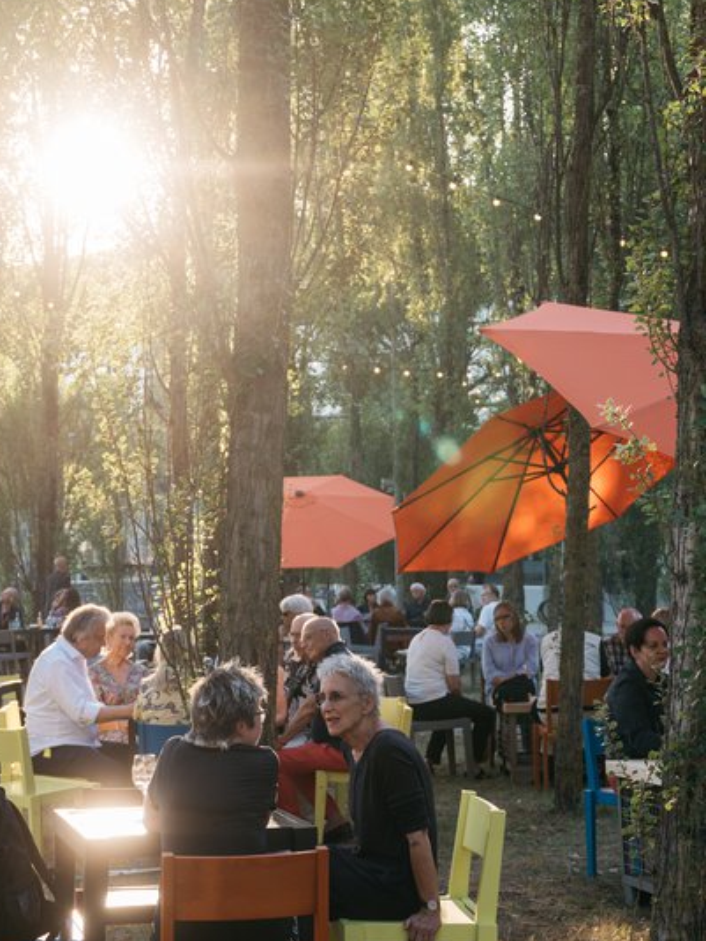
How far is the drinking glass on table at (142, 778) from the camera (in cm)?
762.3
